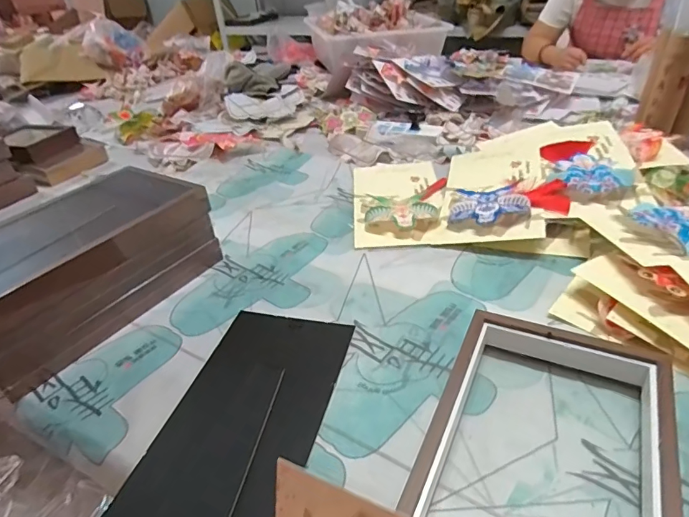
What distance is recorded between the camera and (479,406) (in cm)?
49.1

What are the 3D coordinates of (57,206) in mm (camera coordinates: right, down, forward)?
(-434, -79, 686)

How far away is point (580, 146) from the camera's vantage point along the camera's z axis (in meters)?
0.89

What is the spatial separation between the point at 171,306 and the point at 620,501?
60.5 cm

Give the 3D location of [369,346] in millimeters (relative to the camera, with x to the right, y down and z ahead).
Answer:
(32, 112, 583)

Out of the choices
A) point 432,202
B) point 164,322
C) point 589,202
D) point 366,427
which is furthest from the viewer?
point 432,202

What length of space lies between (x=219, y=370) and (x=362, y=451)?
210 millimetres

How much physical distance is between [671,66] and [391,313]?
0.80 meters

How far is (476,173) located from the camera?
913 mm

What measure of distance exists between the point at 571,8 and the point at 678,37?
954 millimetres

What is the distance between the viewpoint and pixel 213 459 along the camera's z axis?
0.47 m

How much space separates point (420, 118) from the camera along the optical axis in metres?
1.23

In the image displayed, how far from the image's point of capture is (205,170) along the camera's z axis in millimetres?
1114

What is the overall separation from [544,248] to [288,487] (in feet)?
1.86

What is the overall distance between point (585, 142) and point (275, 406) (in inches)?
30.76

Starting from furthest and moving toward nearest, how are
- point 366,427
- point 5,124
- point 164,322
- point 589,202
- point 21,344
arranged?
point 5,124
point 589,202
point 164,322
point 21,344
point 366,427

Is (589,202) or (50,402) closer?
(50,402)

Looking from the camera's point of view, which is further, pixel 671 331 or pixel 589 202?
pixel 589 202

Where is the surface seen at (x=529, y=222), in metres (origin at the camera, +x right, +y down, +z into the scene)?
(0.296, -0.057, 0.725)

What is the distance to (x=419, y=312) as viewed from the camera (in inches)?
24.71

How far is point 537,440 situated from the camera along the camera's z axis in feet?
1.49

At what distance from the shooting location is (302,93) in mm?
1492
